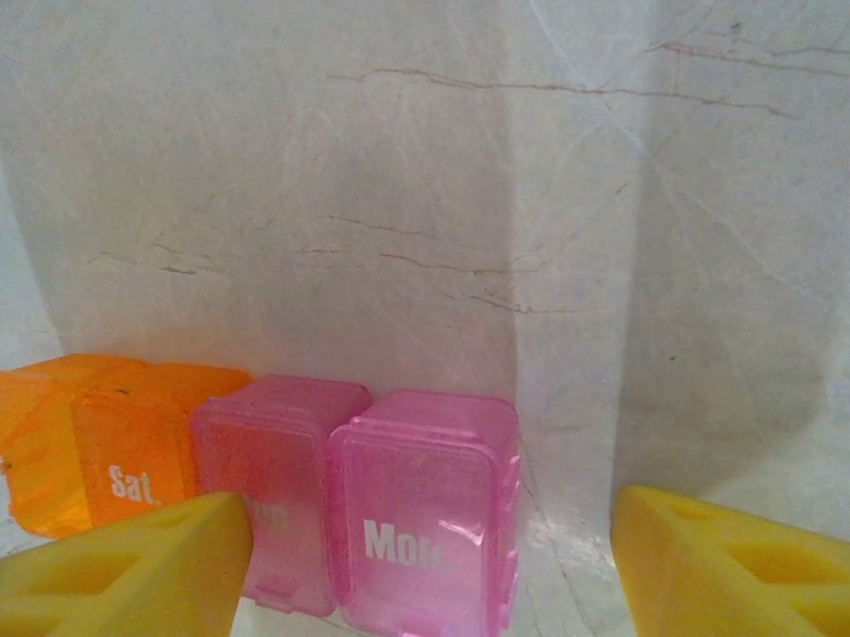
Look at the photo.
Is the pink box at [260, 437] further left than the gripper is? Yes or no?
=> yes
